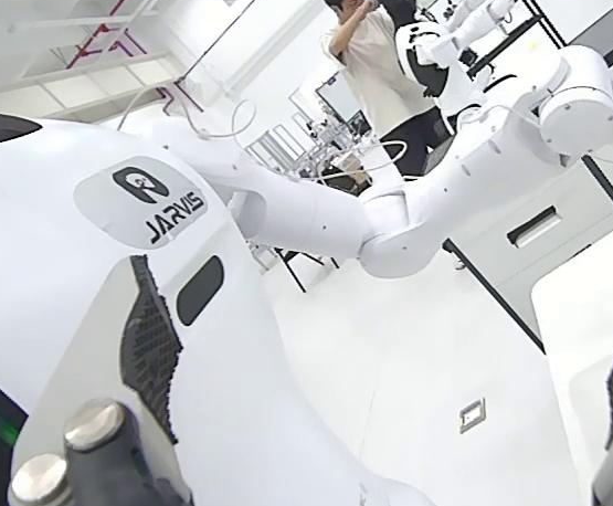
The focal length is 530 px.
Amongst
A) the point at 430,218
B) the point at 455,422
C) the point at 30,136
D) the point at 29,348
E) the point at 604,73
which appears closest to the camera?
the point at 29,348

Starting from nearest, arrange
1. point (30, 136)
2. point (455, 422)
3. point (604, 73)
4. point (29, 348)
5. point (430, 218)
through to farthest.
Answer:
point (29, 348)
point (30, 136)
point (604, 73)
point (430, 218)
point (455, 422)

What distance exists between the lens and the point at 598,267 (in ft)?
2.579

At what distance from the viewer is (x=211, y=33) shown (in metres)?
6.294

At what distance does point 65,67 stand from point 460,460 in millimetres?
6090

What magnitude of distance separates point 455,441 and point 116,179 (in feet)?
6.152

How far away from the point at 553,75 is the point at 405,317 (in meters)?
2.761

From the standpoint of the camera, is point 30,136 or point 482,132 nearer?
point 30,136

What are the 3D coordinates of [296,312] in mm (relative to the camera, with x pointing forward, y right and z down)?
(4604, -113, 502)

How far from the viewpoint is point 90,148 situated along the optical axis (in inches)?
14.96

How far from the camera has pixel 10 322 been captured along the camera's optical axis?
28.9 centimetres

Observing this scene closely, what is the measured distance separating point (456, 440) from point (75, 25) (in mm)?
5694

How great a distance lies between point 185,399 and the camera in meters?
0.339

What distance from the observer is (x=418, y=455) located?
206.2 cm

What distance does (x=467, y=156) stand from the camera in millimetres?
567

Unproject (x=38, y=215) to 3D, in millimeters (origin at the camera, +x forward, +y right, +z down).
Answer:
(324, -144, -20)

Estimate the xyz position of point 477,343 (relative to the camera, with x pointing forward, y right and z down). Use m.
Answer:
(2.363, 0.747, 0.424)

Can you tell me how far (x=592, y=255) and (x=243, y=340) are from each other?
0.668 meters

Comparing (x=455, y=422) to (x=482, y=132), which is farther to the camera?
(x=455, y=422)

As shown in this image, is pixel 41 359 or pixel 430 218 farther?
pixel 430 218

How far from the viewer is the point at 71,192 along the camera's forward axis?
1.122 ft

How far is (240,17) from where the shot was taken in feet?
19.601

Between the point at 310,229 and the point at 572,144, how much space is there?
1.013 feet
